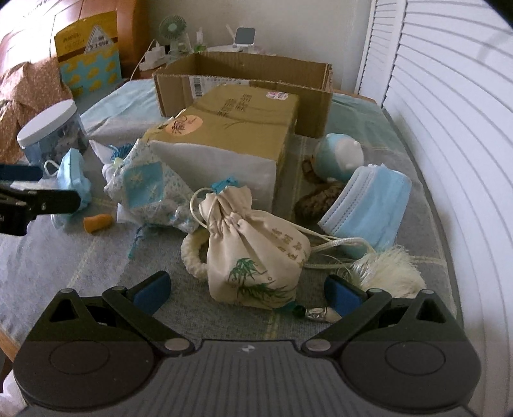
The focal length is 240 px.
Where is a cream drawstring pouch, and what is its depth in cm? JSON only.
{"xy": [256, 253], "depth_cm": 12.6}
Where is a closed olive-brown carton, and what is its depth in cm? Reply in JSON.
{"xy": [234, 128], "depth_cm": 16.6}
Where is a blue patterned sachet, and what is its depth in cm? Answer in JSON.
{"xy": [151, 192], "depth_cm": 15.8}
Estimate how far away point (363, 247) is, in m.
0.140
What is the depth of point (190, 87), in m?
0.256
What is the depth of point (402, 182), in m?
0.164
